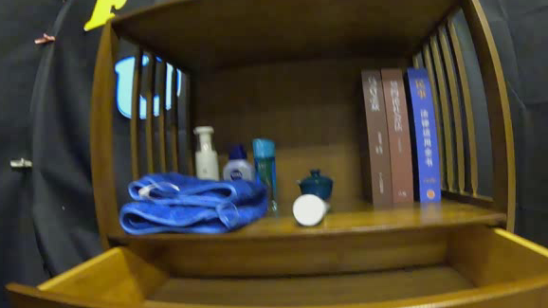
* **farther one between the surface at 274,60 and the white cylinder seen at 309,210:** surface at 274,60
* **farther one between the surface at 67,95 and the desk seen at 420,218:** surface at 67,95
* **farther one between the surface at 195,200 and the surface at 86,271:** surface at 195,200
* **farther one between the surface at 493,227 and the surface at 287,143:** surface at 287,143
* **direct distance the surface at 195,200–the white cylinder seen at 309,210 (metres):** 0.146
